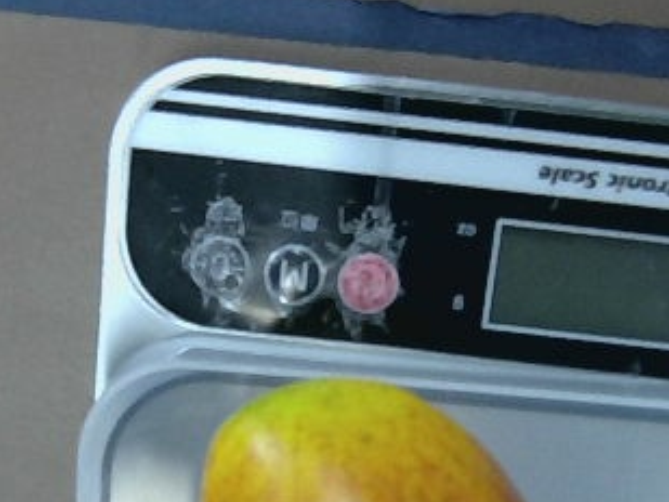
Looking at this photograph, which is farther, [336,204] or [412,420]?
[336,204]

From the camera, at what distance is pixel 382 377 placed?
183 mm

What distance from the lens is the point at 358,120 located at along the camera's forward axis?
7.42 inches

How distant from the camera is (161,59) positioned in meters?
0.208

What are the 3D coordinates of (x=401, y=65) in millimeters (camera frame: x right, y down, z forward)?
(14, -37, 208)

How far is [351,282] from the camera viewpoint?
0.627 feet

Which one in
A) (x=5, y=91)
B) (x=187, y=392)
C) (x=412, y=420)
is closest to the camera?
(x=412, y=420)

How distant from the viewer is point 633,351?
19.2cm

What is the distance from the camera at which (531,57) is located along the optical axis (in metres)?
0.208

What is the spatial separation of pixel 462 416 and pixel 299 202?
50 millimetres

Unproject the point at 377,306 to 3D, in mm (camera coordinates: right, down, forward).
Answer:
(8, 11, 191)

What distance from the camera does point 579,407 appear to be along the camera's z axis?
0.181 meters

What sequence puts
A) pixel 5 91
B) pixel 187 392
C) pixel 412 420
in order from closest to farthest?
pixel 412 420 < pixel 187 392 < pixel 5 91

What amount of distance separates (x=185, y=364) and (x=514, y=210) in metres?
0.067

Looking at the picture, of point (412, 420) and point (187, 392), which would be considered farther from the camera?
point (187, 392)

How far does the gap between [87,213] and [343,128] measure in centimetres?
5.9

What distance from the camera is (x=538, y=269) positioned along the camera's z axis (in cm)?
19.1

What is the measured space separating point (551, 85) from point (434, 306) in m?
0.053

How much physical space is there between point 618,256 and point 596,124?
0.082 feet

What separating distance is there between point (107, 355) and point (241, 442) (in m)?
0.058

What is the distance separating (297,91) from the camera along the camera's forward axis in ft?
0.619

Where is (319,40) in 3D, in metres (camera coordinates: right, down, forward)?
(-0.003, -0.042, 0.207)
